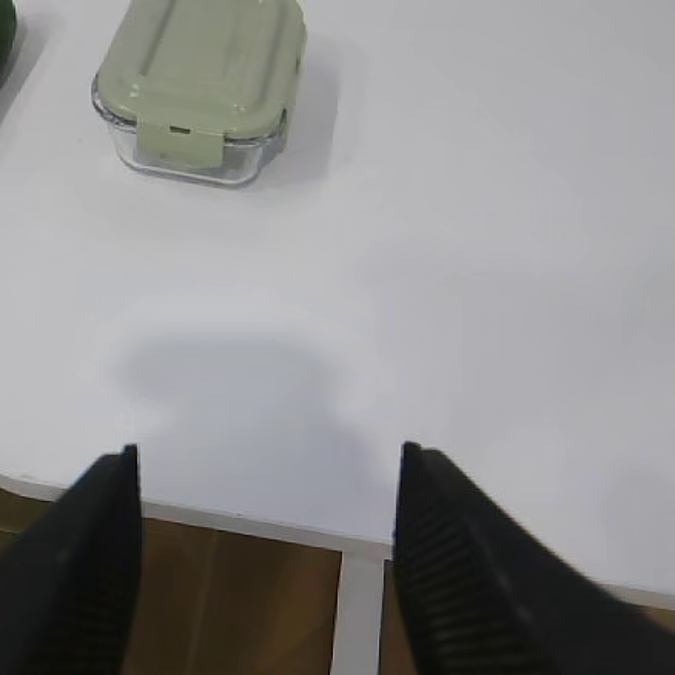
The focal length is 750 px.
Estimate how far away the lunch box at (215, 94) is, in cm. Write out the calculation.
True size ≈ 10.9 cm
Edges: (91, 94), (295, 94)
Apparent size = 295 − 91 = 204 px
Distance = focal length × true size ÷ apparent size = 750 × 10.9 ÷ 204 = 40.1 cm
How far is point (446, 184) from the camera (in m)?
0.460
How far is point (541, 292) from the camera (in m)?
0.417
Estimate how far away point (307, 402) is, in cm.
36.3
